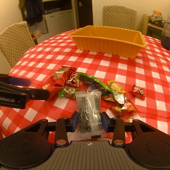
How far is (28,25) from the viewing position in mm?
1680

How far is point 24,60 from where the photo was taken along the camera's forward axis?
38.6 cm

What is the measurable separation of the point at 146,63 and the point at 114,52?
11.9cm

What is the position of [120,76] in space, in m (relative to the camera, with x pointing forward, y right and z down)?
(0.247, 0.093, -0.022)

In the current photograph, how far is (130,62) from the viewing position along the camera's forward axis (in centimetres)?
28.9

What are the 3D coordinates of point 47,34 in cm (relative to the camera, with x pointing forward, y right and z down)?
(205.7, -93.3, -125.1)

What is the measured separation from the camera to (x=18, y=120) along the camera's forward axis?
17.9 cm

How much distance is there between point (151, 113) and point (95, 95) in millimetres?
130

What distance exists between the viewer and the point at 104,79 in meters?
0.245

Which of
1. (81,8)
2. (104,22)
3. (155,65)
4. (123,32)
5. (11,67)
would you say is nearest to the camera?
(155,65)

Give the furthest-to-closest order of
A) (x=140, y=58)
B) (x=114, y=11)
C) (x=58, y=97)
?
(x=114, y=11) > (x=140, y=58) > (x=58, y=97)

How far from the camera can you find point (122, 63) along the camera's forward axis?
0.287 meters

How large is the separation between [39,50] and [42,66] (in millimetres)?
175

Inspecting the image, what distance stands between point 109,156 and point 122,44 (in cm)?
29.9

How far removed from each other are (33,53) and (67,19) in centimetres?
278.8

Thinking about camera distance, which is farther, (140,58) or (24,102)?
(140,58)

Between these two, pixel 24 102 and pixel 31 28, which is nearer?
pixel 24 102

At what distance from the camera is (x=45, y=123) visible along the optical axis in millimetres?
80

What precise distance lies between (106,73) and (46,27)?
7.783 ft

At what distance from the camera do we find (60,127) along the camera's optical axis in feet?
0.249

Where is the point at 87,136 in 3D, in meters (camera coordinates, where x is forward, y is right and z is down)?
(0.122, 0.002, 0.071)

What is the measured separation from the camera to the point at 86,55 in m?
0.338

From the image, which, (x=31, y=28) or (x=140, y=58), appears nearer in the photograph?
(x=140, y=58)
